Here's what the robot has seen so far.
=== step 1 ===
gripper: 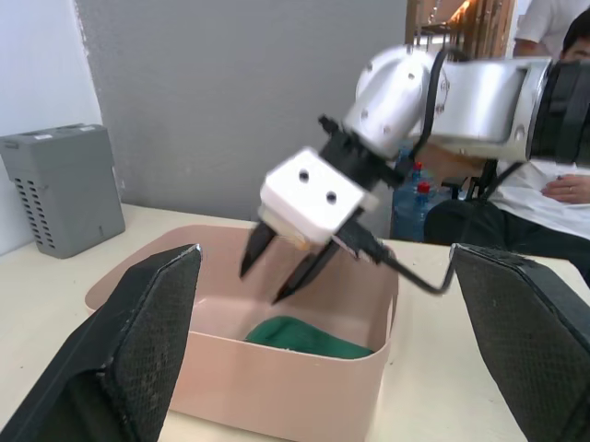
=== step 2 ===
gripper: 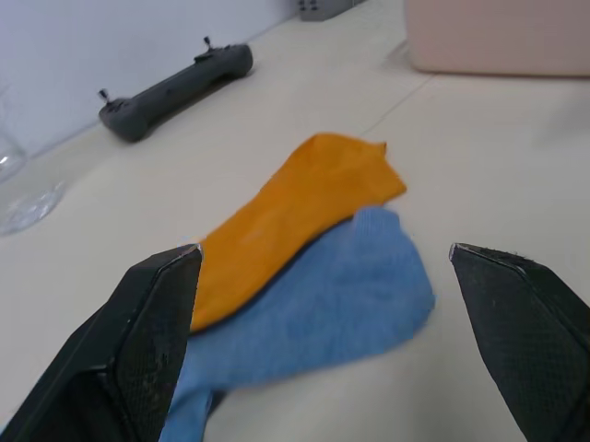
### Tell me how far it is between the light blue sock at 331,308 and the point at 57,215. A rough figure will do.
It comes to 0.30 m.

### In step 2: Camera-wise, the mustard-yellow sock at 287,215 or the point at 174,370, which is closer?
Going with the point at 174,370.

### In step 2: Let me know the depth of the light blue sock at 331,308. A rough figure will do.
0.17 m from the camera.

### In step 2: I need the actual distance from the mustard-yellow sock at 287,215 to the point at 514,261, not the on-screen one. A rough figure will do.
~0.16 m

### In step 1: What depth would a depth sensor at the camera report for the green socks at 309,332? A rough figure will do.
Roughly 0.32 m.

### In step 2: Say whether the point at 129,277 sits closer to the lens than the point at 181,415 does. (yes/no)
Yes

